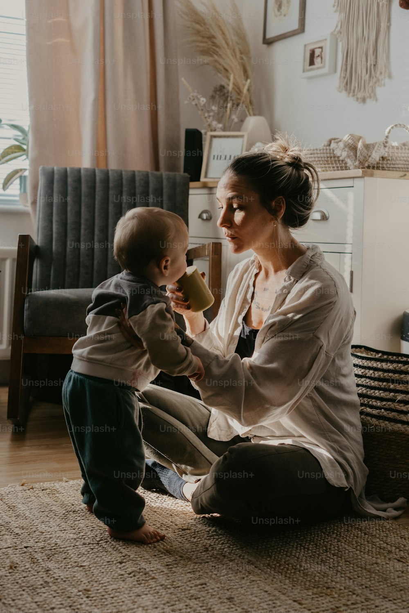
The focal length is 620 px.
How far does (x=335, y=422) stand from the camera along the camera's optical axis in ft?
4.80

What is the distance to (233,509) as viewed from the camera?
4.33ft

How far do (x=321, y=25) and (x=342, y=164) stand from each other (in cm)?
98

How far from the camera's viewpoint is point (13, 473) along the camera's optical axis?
5.88 ft

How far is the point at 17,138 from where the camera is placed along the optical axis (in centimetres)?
296

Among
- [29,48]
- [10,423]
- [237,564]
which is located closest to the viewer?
[237,564]

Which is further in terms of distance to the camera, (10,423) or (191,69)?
(191,69)

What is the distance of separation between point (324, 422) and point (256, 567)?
1.20 ft

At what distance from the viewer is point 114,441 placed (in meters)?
1.29

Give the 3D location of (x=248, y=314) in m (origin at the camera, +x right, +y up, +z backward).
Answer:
(0.12, -0.02, -1.67)

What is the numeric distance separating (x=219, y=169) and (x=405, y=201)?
1085 millimetres

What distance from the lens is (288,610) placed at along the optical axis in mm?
1075

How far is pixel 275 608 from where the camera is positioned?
3.55 ft

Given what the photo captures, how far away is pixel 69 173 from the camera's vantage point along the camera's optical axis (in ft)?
8.85

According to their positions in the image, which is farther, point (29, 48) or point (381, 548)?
point (29, 48)

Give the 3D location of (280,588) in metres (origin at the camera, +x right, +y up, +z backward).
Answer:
(0.14, -0.52, -1.15)

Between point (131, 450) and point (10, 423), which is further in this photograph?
point (10, 423)

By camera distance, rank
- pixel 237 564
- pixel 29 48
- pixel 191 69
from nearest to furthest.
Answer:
pixel 237 564
pixel 29 48
pixel 191 69

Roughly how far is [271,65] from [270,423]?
2.23 m

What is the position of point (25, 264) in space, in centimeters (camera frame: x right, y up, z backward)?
(-65, 15, -226)

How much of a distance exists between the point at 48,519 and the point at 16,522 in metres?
0.07

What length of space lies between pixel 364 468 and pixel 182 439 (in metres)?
0.46

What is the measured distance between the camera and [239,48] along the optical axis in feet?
10.3
